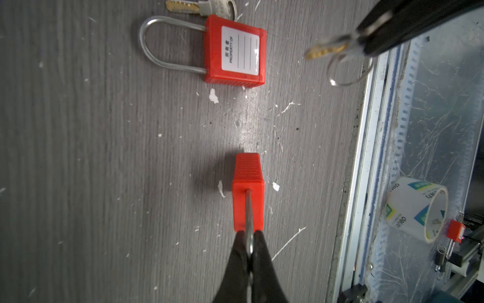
How wide should I open the fingers to get around the white label at <241, 43>?
2.9 centimetres.
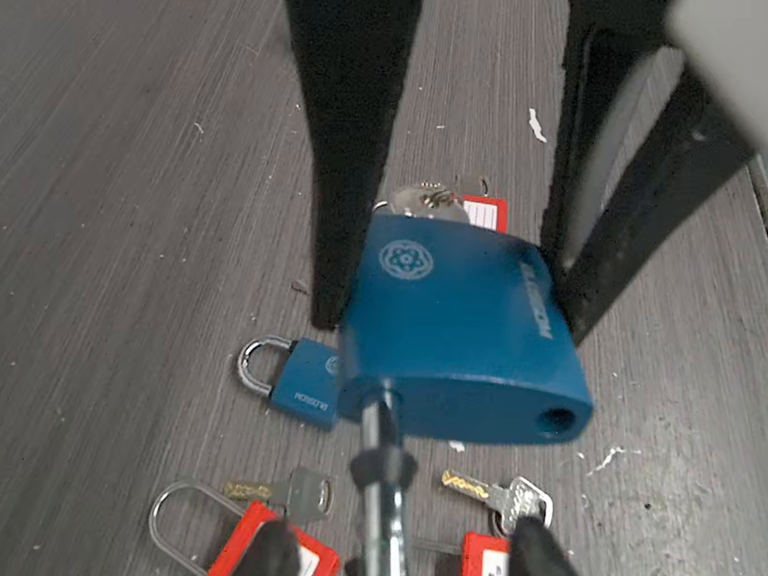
How wide should I open the fingers to get around the blue padlock at <453, 336>?
4.1 centimetres.
